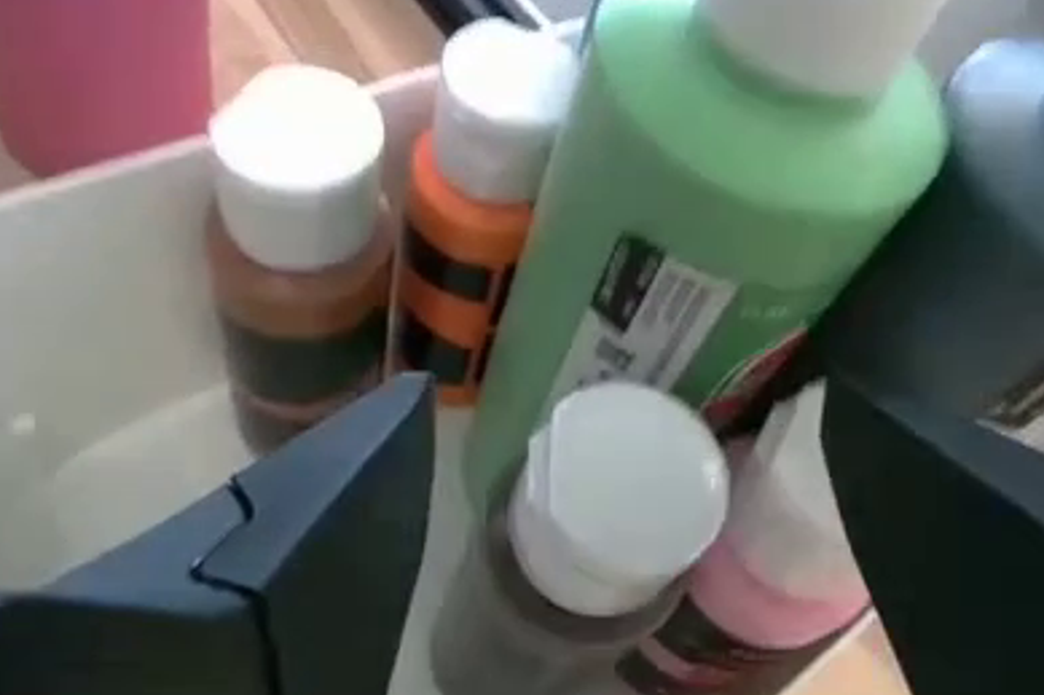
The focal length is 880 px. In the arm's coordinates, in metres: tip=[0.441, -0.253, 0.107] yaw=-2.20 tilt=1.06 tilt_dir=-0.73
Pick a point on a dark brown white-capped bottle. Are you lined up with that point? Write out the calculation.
Dark brown white-capped bottle: at (586, 556)
Spot straight below the gripper: (633, 451)
Offset right in the image ≈ -0.006 m
Offset up in the image ≈ -0.013 m
Image right, in the arm's axes = (cos(yaw), sin(yaw)) = (cos(-2.20), sin(-2.20)) = (-0.589, -0.808)
Image up, in the arm's axes = (-sin(yaw), cos(yaw)) = (0.808, -0.589)
Move = offset right × image right + offset up × image up = -0.006 × (-0.589, -0.808) + (-0.013) × (0.808, -0.589) = (-0.007, 0.013) m
New position = tip + move = (0.441, -0.253) + (-0.007, 0.013) = (0.434, -0.240) m
Length of the move = √((-0.007)² + 0.013²) = 0.015 m
Lined up (within 0.02 m)? 0.015 < 0.02, so yes
